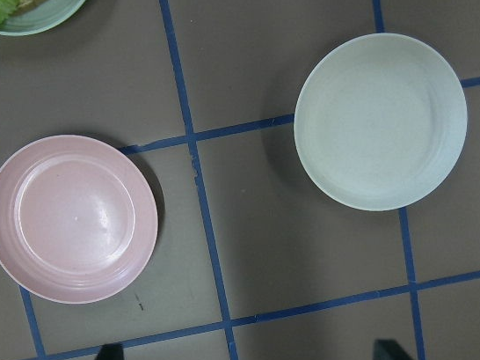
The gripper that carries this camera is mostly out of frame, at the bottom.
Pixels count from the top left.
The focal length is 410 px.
Which way, and how far, should the hand shift sideways to be centered on the pink plate near (72,218), in mm?
Answer:
191 mm to the left
For a straight-on approach to the cream plate near (381,121), what lateral and vertical repositioning does the gripper need first, in mm?
Answer:
185 mm to the right, then 119 mm up
Report the distance the pink plate near (72,218) lies ahead of the fingertips along the gripper's heading. Report lengths in mm.
Answer:
around 345 mm
